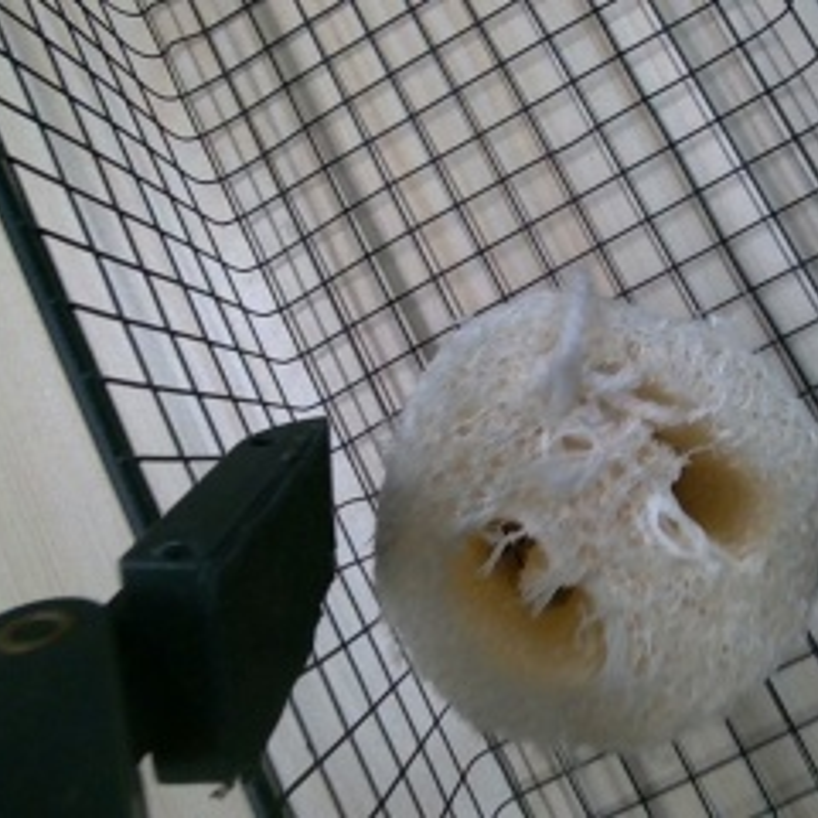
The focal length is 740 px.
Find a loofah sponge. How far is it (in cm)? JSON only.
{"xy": [615, 485], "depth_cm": 7.8}
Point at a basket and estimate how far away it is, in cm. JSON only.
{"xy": [683, 144], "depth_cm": 17.6}
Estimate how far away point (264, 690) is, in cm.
7.1
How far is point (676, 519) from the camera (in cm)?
7.9
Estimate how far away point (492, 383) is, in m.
0.08
